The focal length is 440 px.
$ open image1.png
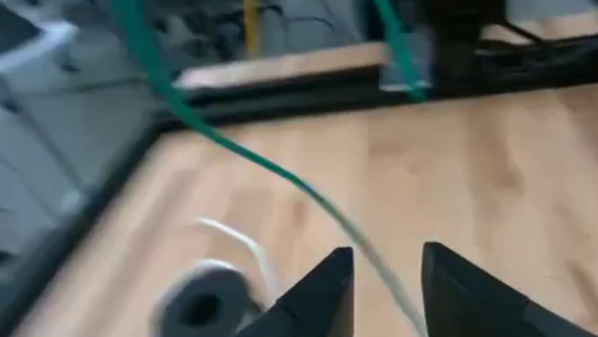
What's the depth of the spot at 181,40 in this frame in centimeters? 287.9
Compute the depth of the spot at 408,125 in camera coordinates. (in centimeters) 45.1
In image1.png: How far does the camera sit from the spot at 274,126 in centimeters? 52.2
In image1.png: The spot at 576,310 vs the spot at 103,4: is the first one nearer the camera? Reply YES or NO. YES
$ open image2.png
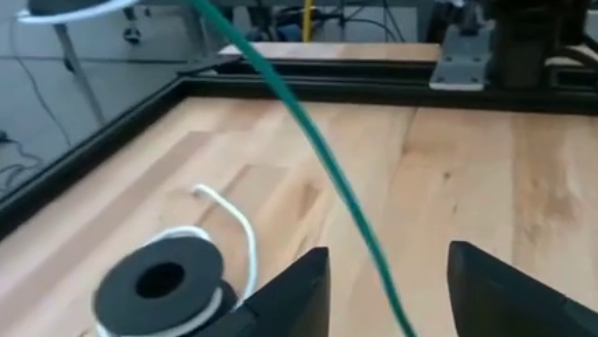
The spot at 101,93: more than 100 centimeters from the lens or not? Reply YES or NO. YES
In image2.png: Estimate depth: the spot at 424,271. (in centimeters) 25.7
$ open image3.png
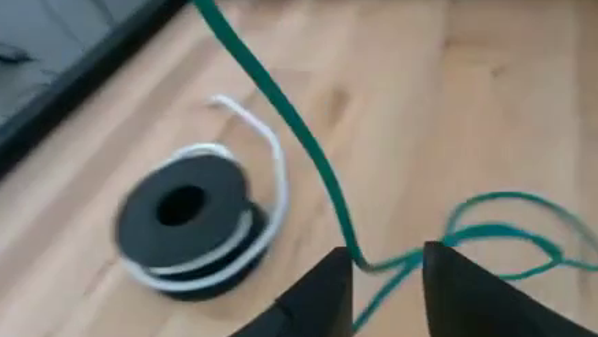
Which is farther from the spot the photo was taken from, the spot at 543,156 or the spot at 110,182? spot at 110,182
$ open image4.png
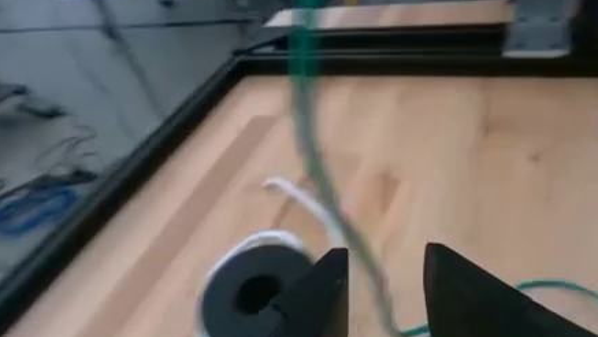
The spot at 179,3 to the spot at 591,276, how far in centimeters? 353.9
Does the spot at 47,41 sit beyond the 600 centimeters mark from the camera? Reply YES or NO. NO
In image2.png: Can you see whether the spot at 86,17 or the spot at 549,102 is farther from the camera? spot at 86,17
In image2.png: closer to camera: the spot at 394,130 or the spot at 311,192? spot at 311,192
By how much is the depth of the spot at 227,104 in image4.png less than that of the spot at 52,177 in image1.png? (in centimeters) 171.6
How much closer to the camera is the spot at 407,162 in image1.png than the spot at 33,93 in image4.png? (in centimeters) 225.8
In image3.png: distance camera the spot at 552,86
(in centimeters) 26.4
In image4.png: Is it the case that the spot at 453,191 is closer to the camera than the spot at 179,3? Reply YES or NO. YES
